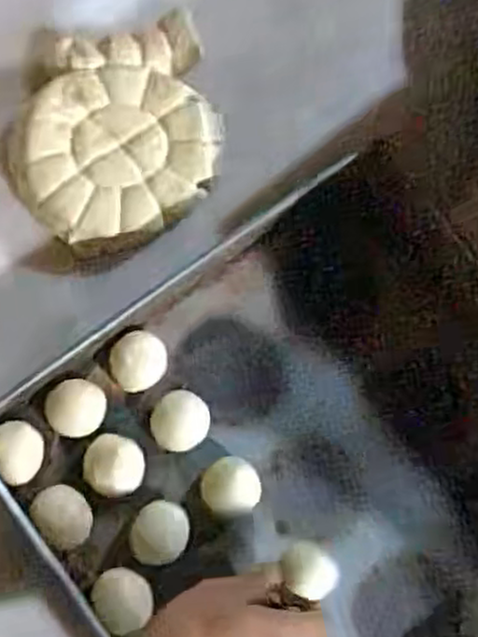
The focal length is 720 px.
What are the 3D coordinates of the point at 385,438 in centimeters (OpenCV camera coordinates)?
(11.3, 9.8, 60.6)

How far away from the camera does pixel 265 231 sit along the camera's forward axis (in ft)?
2.02

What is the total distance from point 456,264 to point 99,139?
0.991 feet

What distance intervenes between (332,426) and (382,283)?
0.12 metres

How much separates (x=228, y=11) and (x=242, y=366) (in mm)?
336

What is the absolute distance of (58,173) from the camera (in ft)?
1.88

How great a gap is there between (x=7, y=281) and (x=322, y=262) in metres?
0.26

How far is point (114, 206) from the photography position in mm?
582

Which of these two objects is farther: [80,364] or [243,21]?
[243,21]

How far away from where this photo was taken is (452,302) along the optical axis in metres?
0.60

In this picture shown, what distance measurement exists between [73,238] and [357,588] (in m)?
0.36

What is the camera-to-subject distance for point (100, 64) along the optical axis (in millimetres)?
612

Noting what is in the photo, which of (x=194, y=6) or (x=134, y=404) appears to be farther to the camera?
(x=194, y=6)

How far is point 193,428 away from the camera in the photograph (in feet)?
1.86

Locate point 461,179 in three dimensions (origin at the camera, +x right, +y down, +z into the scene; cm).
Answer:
(16.5, -10.6, 60.0)

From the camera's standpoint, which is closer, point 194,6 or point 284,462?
point 284,462

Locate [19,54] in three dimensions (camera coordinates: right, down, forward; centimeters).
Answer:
(-19.9, -23.7, 63.3)

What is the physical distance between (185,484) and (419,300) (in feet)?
0.78

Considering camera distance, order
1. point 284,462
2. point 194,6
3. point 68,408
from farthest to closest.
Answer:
1. point 194,6
2. point 284,462
3. point 68,408

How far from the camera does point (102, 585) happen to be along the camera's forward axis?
51.7cm

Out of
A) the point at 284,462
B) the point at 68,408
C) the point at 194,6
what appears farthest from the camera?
the point at 194,6

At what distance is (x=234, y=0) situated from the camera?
692 millimetres

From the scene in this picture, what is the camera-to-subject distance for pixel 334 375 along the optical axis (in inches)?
23.97
